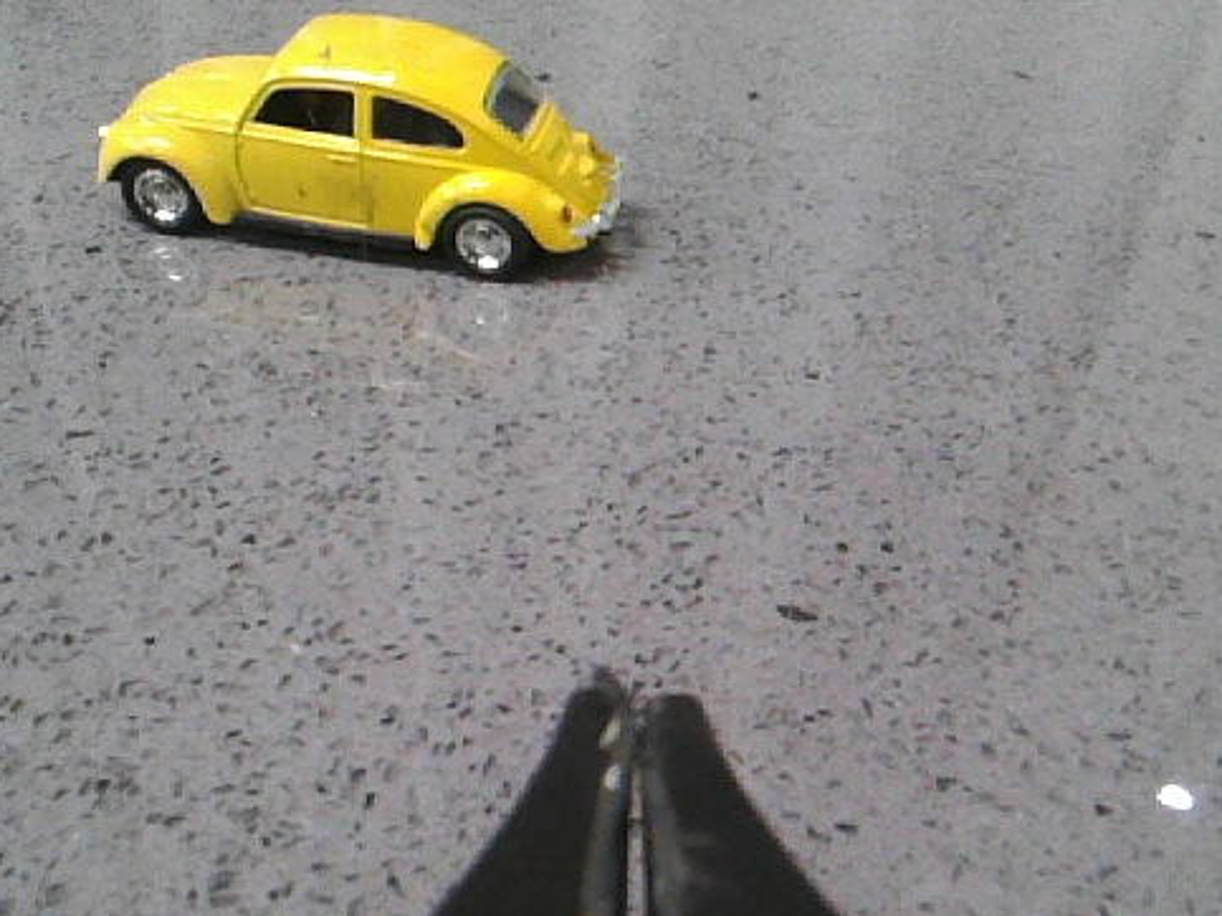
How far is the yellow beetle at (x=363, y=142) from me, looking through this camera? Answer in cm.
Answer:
Approximately 25.0cm.
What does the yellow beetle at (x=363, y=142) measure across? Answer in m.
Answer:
Approximately 0.047m.
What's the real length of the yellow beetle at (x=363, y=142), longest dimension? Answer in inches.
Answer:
Approximately 4.0in.
